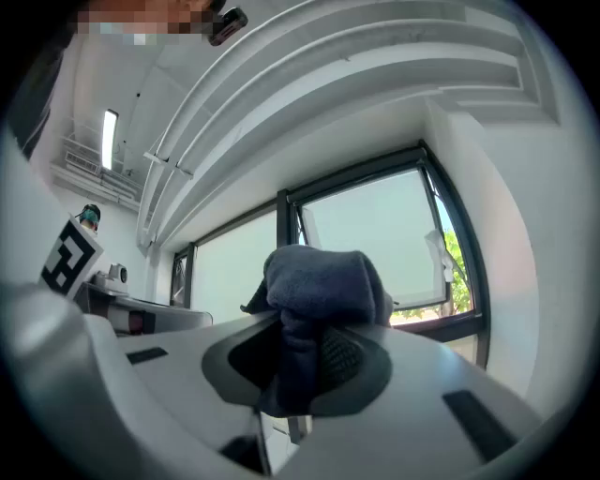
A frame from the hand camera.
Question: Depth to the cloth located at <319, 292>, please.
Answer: Approx. 8.1 cm.

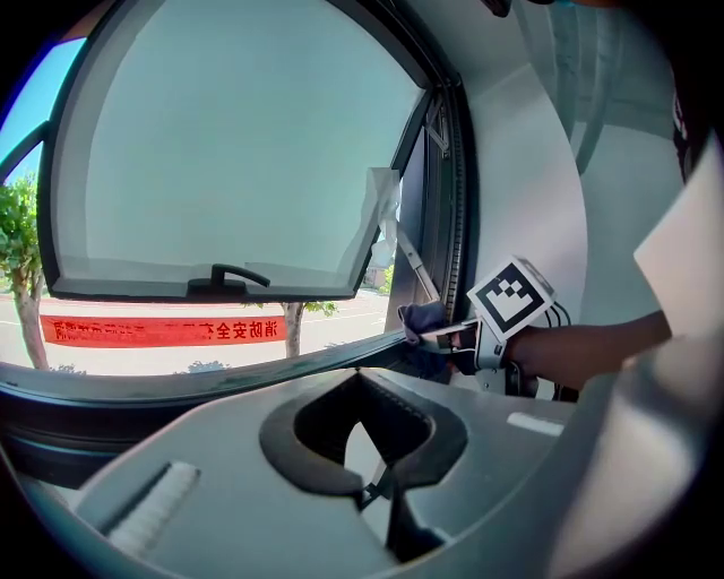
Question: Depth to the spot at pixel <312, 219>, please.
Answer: Approx. 39.5 cm.

